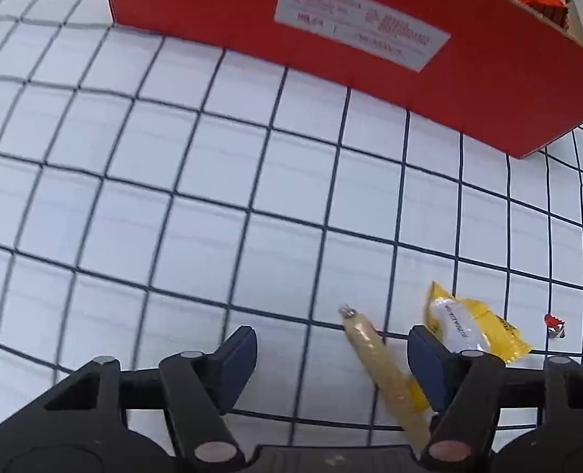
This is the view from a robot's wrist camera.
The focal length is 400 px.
Q: Is the thin beige sausage stick @ (383, 372) located more distant from the camera compared to the small red sweet wrapper @ (554, 323)? Return a boolean.
A: False
Q: Is the crumpled yellow candy bag @ (471, 324) located more distant from the camera compared to the spot at (64, 50)? Return a boolean.
A: False
Q: Is the spot at (121, 6) located more distant from the camera compared to the spot at (88, 394)? Return a boolean.
A: True
Q: Is the spot at (37, 249) located more distant from the camera compared to the spot at (290, 106)? Return a boolean.
A: False
Q: Is the spot at (368, 102) located more distant from the camera compared to the spot at (158, 152)? Return a boolean.
A: True
Q: what is distance between the spot at (121, 6) and the crumpled yellow candy bag @ (471, 324)
In millimetres, please. Roughly is fine.
A: 246 millimetres.
